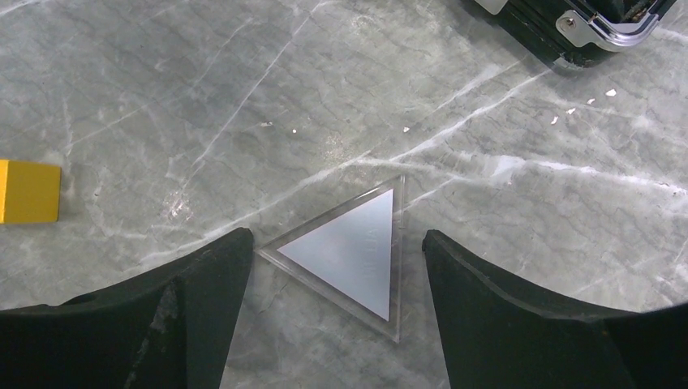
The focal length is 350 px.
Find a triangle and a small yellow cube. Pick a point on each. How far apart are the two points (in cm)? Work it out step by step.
Triangle: at (342, 251), depth ≈ 15.4 cm
Small yellow cube: at (29, 178), depth ≈ 14.1 cm
Offset in the image plane ≈ 13.0 cm
Depth offset = 15.4 − 14.1 = 1.3 cm
Total distance = √(offset in the image plane² + depth offset²) = √(13.0² + 1.3²) = 13.1 cm
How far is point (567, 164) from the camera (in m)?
0.16
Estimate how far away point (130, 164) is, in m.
0.16
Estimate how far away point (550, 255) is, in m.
0.15
